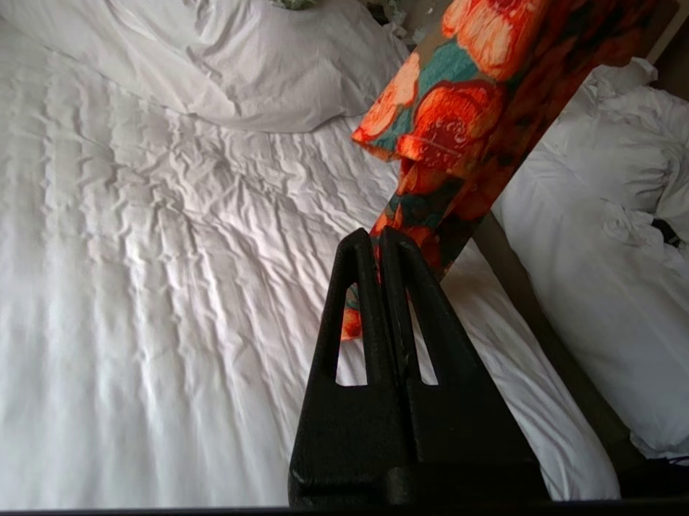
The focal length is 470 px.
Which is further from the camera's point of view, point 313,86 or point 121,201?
point 313,86

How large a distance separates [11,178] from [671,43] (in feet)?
9.76

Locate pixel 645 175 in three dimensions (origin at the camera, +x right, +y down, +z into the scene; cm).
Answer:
(91.7, -25.1, 143.6)

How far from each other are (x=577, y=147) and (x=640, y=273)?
484 millimetres

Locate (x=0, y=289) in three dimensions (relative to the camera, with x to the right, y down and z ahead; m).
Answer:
(-0.533, 0.049, 0.698)

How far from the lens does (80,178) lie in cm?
89.6

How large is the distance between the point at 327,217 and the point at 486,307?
40.5cm

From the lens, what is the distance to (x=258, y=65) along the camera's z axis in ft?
3.61

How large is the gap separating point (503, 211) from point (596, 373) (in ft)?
2.12

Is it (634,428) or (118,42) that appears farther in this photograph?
(634,428)

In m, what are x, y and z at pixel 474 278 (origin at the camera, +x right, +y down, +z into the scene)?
(0.295, 0.047, 1.072)

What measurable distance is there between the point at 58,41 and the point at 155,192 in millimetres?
499

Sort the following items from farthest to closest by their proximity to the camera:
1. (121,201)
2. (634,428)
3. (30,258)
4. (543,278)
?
1. (543,278)
2. (634,428)
3. (121,201)
4. (30,258)

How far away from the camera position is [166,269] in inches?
32.73

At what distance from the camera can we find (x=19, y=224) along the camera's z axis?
2.571ft

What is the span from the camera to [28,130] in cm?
92.6

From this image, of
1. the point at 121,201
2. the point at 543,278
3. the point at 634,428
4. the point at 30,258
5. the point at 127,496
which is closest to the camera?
the point at 127,496

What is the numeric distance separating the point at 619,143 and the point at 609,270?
0.42m

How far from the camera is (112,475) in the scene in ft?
1.93

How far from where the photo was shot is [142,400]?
2.185 ft

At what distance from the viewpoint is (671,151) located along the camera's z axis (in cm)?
144.9

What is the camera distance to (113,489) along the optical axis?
0.58 m
